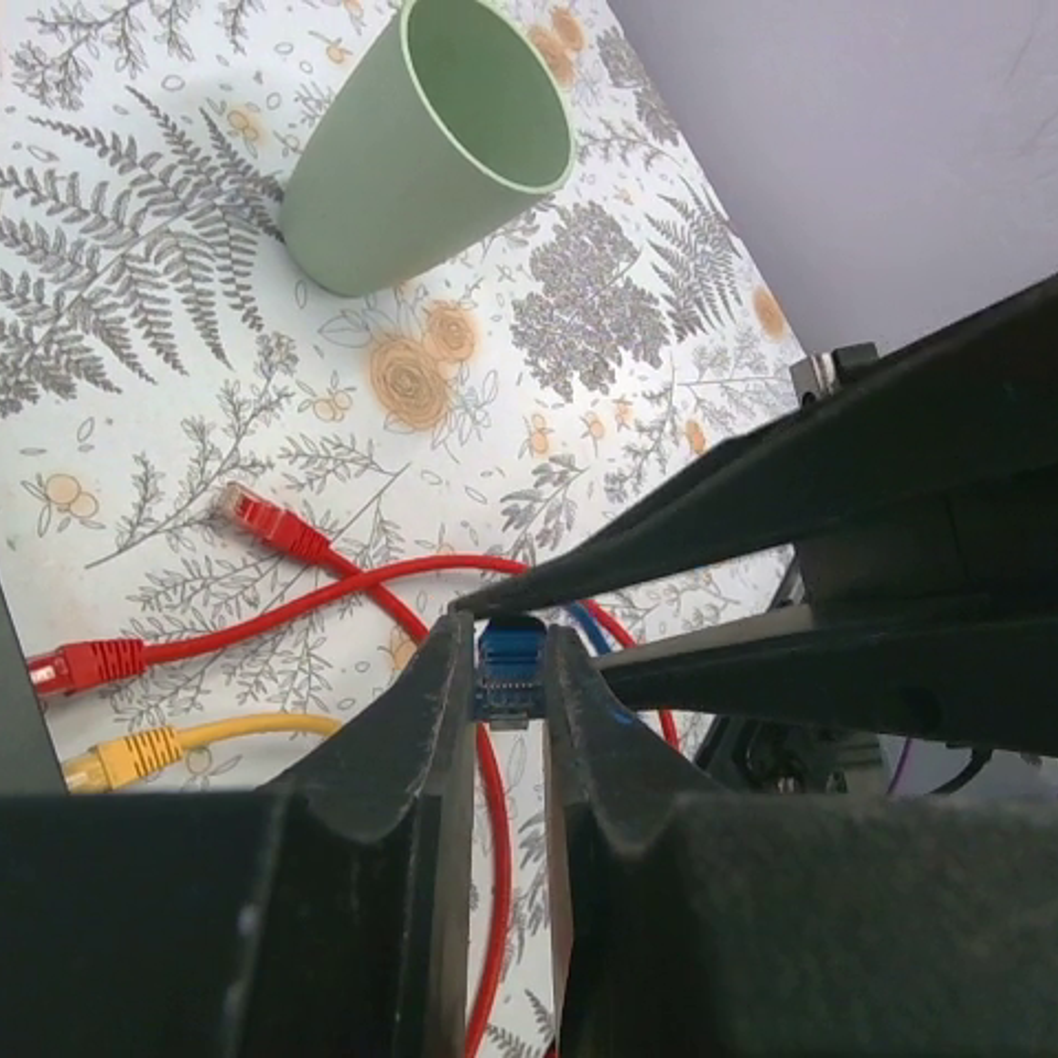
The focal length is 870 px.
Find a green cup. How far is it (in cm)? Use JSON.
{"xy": [428, 144], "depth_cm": 27.3}
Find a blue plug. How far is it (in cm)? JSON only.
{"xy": [510, 668], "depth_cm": 15.7}
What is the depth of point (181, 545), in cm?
28.5
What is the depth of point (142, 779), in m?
0.257
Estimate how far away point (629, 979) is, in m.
0.055
